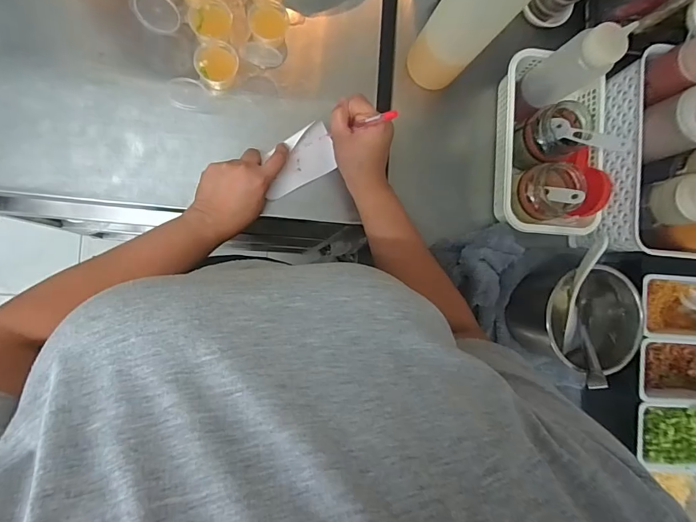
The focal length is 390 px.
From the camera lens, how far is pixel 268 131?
0.487m

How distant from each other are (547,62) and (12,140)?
62.7cm

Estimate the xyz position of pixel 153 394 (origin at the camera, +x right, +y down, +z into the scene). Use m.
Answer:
(-0.089, 0.061, 0.170)

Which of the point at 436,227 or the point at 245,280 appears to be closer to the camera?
the point at 245,280

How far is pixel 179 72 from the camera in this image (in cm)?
46.0

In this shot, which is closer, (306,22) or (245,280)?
(245,280)

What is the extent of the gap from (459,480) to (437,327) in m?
0.101

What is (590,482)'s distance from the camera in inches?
8.07

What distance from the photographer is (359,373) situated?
214 mm

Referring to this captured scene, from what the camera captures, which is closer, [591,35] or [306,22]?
[591,35]

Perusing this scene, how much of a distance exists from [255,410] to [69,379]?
3.47 inches

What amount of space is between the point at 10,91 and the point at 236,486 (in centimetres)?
53.1

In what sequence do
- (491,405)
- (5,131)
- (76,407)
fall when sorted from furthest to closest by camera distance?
(5,131) > (491,405) > (76,407)

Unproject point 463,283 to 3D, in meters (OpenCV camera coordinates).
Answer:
(0.138, 0.028, 0.487)

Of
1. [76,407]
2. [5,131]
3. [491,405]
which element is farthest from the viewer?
[5,131]

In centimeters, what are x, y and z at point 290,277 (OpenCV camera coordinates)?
(-3.7, 1.1, 24.8)

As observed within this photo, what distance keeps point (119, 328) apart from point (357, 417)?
129 millimetres

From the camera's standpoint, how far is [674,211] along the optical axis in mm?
455

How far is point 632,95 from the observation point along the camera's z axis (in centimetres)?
50.0

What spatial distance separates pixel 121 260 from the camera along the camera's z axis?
34.5cm

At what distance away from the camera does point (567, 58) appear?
1.489 feet

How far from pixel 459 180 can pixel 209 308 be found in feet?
1.490

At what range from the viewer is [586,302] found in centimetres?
50.8
